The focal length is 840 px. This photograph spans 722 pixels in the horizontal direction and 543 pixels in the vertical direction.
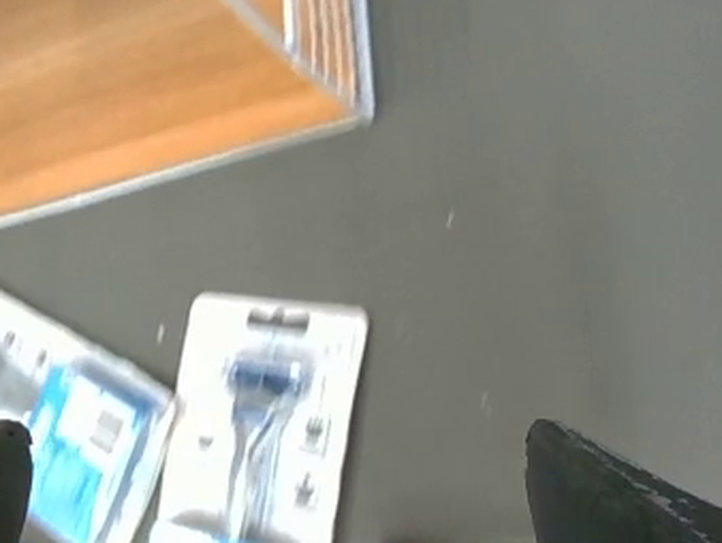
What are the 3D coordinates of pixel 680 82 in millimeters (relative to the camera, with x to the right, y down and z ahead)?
(131, -77, 360)

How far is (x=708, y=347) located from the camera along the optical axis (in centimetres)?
33.6

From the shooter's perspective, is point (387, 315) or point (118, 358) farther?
point (118, 358)

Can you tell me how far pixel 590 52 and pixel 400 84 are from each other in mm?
88

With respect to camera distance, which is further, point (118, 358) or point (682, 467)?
point (118, 358)

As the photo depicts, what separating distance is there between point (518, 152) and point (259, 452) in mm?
186

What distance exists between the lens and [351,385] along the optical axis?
0.391 meters

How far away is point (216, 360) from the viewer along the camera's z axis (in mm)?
427

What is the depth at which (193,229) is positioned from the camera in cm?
44.9

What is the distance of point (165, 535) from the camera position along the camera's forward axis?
0.398 meters

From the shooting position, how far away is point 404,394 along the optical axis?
0.383 metres

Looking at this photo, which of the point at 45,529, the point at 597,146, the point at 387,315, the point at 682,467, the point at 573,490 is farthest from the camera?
the point at 45,529

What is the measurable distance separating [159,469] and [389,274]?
0.160 m

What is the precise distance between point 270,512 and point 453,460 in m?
0.095

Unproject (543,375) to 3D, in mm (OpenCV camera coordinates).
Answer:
(77, 44, 359)

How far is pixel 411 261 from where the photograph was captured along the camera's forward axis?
0.394 metres

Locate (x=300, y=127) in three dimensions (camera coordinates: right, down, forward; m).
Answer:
(-0.031, -0.071, 0.422)

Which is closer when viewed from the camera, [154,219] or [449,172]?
[449,172]

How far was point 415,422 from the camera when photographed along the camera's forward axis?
378mm

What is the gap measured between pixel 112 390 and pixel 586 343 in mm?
241

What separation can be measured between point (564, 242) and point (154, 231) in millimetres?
222

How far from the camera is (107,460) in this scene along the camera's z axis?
42.3cm

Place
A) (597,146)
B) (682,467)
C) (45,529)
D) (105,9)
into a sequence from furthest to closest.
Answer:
1. (105,9)
2. (45,529)
3. (597,146)
4. (682,467)
